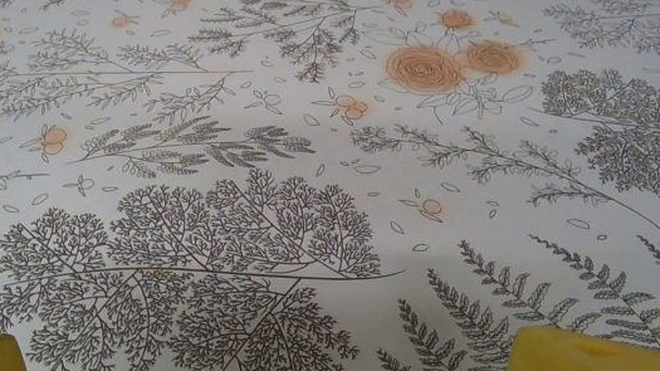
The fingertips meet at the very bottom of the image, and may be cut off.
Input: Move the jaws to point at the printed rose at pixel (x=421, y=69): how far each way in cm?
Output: 8.8cm right / 0.7cm up.
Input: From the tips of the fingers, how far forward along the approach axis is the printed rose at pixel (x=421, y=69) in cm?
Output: 19.4cm.
